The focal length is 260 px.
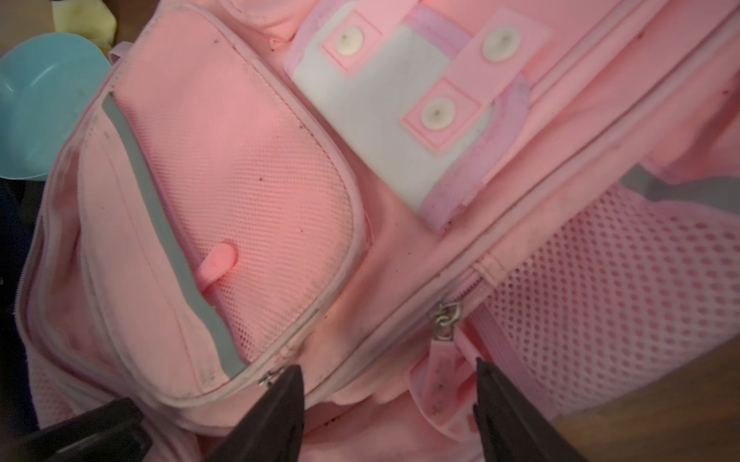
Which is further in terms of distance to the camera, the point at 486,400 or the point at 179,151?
the point at 179,151

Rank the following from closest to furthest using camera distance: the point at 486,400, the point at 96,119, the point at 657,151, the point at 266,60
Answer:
1. the point at 486,400
2. the point at 657,151
3. the point at 266,60
4. the point at 96,119

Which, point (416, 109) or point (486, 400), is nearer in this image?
point (486, 400)

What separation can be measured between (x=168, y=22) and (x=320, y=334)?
233 millimetres

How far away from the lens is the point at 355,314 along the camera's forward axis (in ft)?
0.400

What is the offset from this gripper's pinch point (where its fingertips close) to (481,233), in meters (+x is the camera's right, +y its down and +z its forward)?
(0.043, -0.049, 0.006)

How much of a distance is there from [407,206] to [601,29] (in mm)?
88

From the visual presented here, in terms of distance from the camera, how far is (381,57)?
4.94 inches

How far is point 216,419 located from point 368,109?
0.580 ft

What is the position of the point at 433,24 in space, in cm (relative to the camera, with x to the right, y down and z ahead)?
(2.8, -8.7, 11.7)

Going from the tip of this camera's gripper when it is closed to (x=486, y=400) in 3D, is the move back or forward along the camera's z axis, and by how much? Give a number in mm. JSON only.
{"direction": "back", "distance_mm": 20}

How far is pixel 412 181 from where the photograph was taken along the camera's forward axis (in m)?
0.111

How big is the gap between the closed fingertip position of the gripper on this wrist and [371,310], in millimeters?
29

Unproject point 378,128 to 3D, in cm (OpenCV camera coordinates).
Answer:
(0.4, -4.4, 12.0)

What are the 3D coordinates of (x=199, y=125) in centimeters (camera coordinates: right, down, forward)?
(-10.9, -6.2, 16.4)

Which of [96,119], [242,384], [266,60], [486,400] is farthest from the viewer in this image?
[96,119]

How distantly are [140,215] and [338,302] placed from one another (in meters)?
0.143

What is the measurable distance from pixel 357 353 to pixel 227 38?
0.189 metres

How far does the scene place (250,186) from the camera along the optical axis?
0.454 ft

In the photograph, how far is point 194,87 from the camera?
0.561ft

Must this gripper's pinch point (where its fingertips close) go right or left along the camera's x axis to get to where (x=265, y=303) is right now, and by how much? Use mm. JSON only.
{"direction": "left", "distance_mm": 52}

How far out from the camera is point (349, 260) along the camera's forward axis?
4.57 inches

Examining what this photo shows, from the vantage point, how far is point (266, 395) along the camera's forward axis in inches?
3.14

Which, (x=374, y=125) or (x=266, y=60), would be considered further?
(x=266, y=60)

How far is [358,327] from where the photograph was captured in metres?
0.120

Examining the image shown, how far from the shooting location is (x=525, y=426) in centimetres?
5.9
